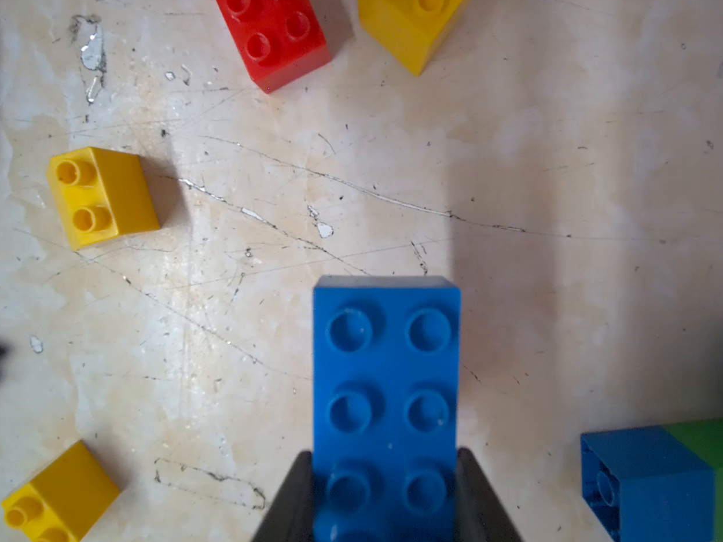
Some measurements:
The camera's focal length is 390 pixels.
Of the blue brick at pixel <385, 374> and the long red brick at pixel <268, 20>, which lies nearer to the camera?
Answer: The blue brick is closer.
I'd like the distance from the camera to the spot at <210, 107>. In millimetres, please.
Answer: Maybe 165 mm.
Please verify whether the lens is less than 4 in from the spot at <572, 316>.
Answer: no
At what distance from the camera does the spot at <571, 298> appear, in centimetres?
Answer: 17.7 cm, roughly.
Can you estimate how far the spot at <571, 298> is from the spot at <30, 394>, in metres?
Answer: I'd say 0.254 m.
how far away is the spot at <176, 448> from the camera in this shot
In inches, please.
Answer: Depth: 7.5 in.
